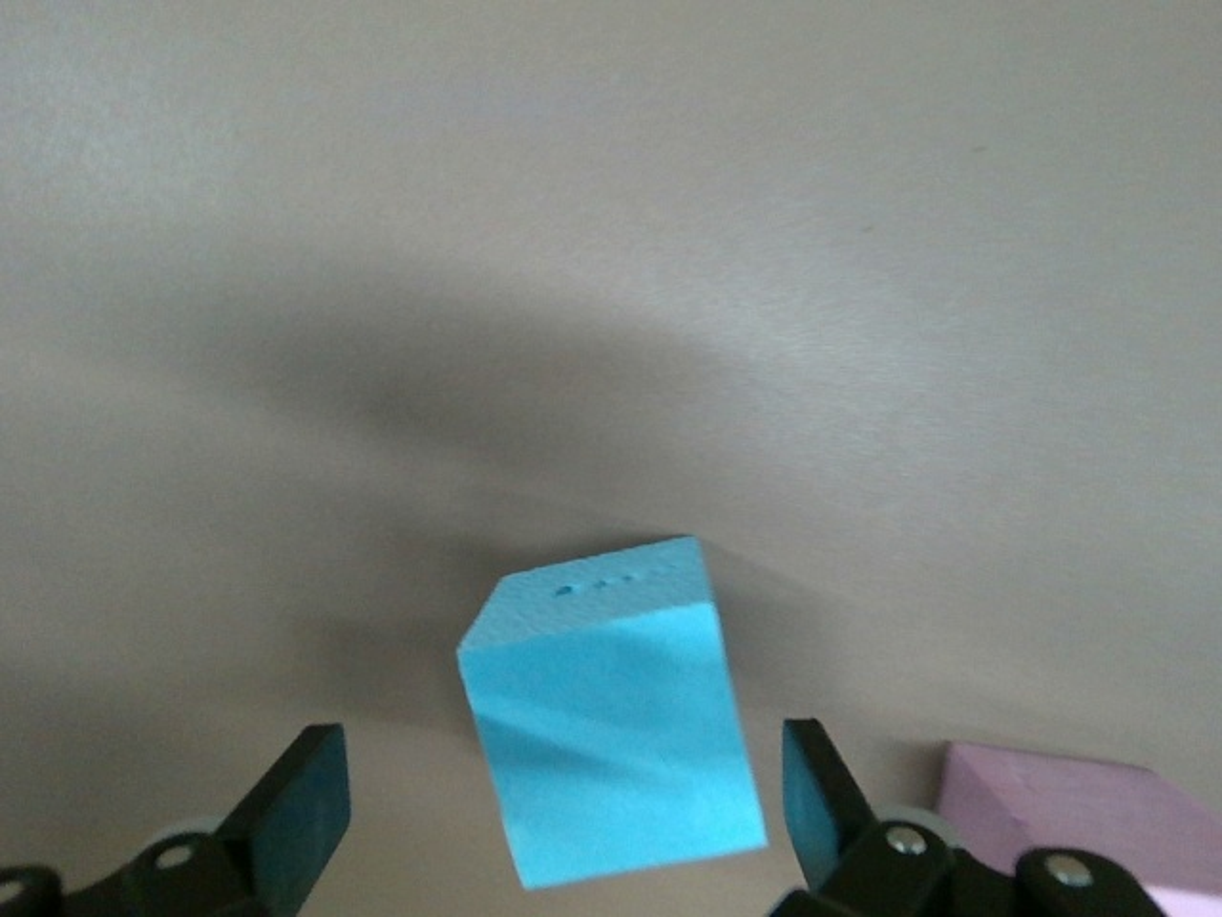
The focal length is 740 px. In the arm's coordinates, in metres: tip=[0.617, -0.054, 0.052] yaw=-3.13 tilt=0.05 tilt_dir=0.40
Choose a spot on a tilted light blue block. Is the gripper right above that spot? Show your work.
Tilted light blue block: pixel (613, 736)
Going straight down, the gripper lands at: (567, 728)
Offset right in the image ≈ 0.011 m
Offset up in the image ≈ -0.001 m
Image right, in the arm's axes = (cos(yaw), sin(yaw)) = (cos(-3.13), sin(-3.13)) = (-1.000, -0.012)
Image up, in the arm's axes = (-sin(yaw), cos(yaw)) = (0.012, -1.000)
Move = offset right × image right + offset up × image up = 0.011 × (-1.000, -0.012) + (-0.001) × (0.012, -1.000) = (-0.011, 0.001) m
Target = tip + move = (0.617, -0.054) + (-0.011, 0.001) = (0.606, -0.053) m
Distance to move = √((-0.011)² + 0.001²) = 0.011 m
Lined up (within 0.02 m)? 0.011 < 0.02, so yes
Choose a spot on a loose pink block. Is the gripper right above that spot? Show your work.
Loose pink block: pixel (1070, 820)
Going straight down, the gripper lands at: (567, 728)
Offset right in the image ≈ 0.128 m
Offset up in the image ≈ -0.037 m
Image right, in the arm's axes = (cos(yaw), sin(yaw)) = (cos(-3.13), sin(-3.13)) = (-1.000, -0.012)
Image up, in the arm's axes = (-sin(yaw), cos(yaw)) = (0.012, -1.000)
Move = offset right × image right + offset up × image up = 0.128 × (-1.000, -0.012) + (-0.037) × (0.012, -1.000) = (-0.128, 0.035) m
Target = tip + move = (0.617, -0.054) + (-0.128, 0.035) = (0.489, -0.019) m
Distance to move = √((-0.128)² + 0.035²) = 0.133 m
Lined up (within 0.02 m)? 0.133 ≥ 0.02, so no
